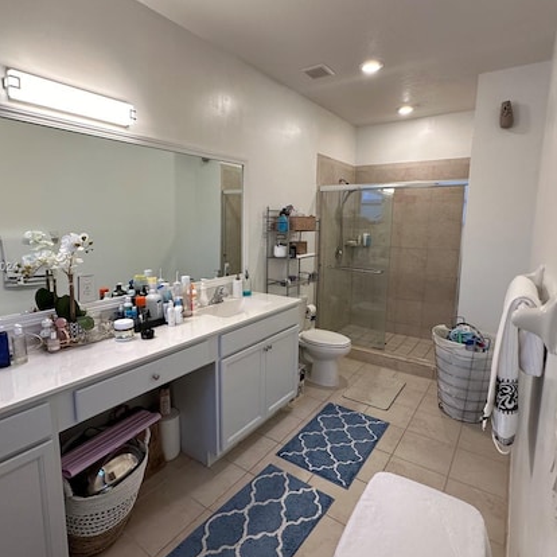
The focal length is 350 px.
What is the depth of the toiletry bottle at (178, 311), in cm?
199.0
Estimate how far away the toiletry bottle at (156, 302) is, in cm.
198.6
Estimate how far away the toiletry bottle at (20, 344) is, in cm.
143.6
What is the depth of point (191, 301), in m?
2.166
